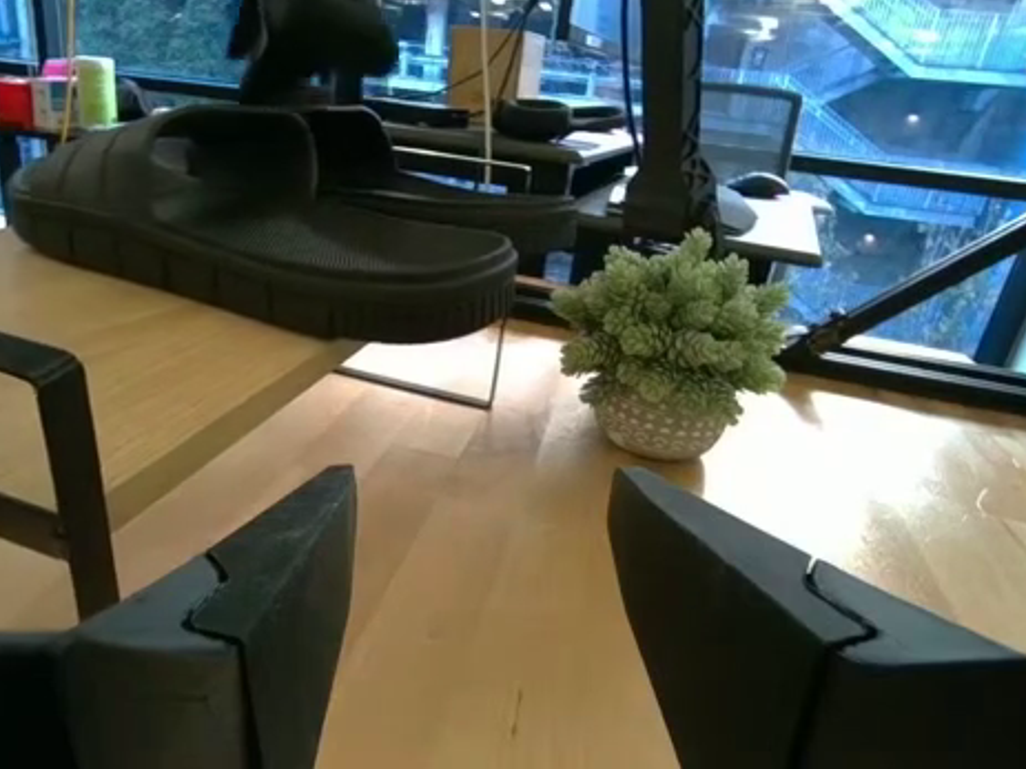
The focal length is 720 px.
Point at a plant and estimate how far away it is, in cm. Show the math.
Pixel: (674, 324)
Opposite edges: (564, 318), (781, 330)
Size in the image = sqrt((781 - 564)^2 + (330 - 318)^2) = 217 px
Actual size: about 13.7 cm
Distance = focal length * actual size / size in the image = 720 * 13.7 / 217 = 45.5 cm
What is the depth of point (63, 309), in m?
0.27
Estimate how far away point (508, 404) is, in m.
0.55
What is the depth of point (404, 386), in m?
0.56
